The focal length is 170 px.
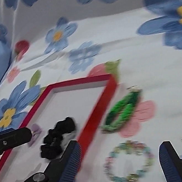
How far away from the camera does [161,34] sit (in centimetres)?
35.0

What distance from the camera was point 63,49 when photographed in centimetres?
53.1

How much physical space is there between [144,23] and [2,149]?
1.368ft

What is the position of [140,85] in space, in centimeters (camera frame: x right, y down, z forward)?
(8.6, -1.0, 29.1)

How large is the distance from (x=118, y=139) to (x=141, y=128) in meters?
0.04

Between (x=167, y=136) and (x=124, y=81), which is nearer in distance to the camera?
(x=167, y=136)

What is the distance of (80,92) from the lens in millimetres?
389

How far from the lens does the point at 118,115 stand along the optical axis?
27.2cm

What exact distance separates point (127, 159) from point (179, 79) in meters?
0.15

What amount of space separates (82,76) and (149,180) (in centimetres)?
31.4

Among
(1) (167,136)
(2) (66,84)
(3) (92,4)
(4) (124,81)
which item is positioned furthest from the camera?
(3) (92,4)

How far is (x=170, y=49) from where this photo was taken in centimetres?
30.4

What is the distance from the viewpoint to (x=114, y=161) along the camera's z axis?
0.22 m

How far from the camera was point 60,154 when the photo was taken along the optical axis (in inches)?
11.07

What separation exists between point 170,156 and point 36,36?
0.67 meters

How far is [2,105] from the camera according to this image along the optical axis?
1.869ft

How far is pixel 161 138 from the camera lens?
0.663ft

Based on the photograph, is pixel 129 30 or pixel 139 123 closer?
pixel 139 123

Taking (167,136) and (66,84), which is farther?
(66,84)

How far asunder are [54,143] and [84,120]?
0.227 feet

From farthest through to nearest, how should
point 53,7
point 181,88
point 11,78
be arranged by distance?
1. point 11,78
2. point 53,7
3. point 181,88

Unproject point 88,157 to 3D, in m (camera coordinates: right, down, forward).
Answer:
(-0.006, 0.101, 0.245)

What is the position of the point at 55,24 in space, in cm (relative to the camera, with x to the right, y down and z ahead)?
(-13.4, -24.0, 57.9)
